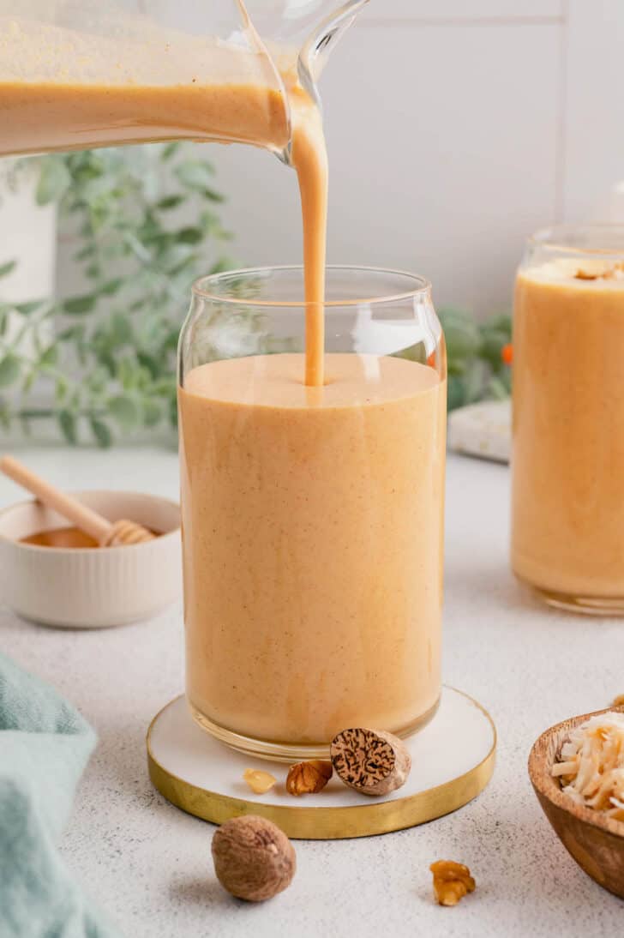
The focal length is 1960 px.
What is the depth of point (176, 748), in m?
0.570
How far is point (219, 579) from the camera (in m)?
0.549
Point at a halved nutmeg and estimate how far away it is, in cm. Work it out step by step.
Location: (369, 760)
Opposite edges: (329, 747), (408, 774)
Apparent size = √((408 − 329)² + (774 − 747)²) = 83 px
Actual size ≈ 2.3 cm
Depth = focal length × actual size / apparent size = 1960 × 2.3 / 83 = 54.3 cm
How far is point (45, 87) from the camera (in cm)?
53.5
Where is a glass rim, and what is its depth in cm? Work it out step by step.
Location: (300, 303)
Opposite edges: (191, 286), (429, 286)
Apparent size = 429 − 191 = 238 px
Actual size ≈ 6.7 cm
Depth = focal length × actual size / apparent size = 1960 × 6.7 / 238 = 55.2 cm
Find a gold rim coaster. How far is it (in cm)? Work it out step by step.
Location: (338, 805)
Opposite edges: (152, 779), (493, 768)
Apparent size = √((493 − 152)² + (779 − 768)²) = 341 px
Actual size ≈ 9.6 cm
Depth = focal length × actual size / apparent size = 1960 × 9.6 / 341 = 55.2 cm
